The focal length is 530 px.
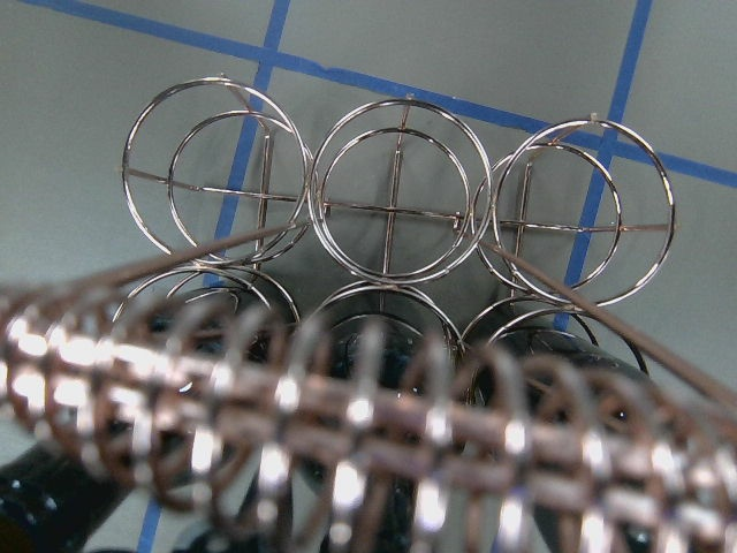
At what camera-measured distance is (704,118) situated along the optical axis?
355 millimetres

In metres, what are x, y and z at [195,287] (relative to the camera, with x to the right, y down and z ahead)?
(-0.123, 0.010, 0.363)

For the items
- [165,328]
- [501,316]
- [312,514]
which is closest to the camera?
[312,514]

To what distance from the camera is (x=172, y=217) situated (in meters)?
0.36

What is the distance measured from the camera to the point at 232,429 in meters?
0.12

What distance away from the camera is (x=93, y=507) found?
132 millimetres

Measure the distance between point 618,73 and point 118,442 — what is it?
36.2 cm

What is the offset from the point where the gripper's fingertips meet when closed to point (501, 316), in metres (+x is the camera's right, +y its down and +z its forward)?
(0.073, -0.031, 0.194)

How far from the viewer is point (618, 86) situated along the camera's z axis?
1.164 feet

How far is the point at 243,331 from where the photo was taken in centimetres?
15.1

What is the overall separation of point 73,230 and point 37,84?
0.10 m

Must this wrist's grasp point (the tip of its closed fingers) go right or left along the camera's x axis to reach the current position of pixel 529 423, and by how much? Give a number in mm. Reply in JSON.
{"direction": "right", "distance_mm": 25}

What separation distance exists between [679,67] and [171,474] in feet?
1.26

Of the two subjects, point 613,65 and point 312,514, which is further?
point 613,65

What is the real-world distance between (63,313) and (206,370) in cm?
4.1

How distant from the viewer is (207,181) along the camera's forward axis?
359 mm

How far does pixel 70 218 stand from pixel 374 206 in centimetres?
20.7

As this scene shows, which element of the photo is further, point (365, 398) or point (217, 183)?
point (217, 183)

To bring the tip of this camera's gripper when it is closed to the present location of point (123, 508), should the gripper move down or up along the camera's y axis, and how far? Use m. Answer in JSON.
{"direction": "down", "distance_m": 0.103}

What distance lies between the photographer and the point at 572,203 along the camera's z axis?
35.8 centimetres

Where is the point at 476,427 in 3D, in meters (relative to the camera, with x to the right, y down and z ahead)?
(0.023, 0.035, 0.121)

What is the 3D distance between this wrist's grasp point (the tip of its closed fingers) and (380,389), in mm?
28

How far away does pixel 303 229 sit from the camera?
354 millimetres

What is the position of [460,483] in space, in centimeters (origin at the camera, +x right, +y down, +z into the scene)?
(1.9, 4.7, 11.9)

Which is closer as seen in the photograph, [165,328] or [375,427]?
[375,427]

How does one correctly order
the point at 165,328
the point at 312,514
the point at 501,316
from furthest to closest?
1. the point at 501,316
2. the point at 165,328
3. the point at 312,514

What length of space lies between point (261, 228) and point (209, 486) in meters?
0.23
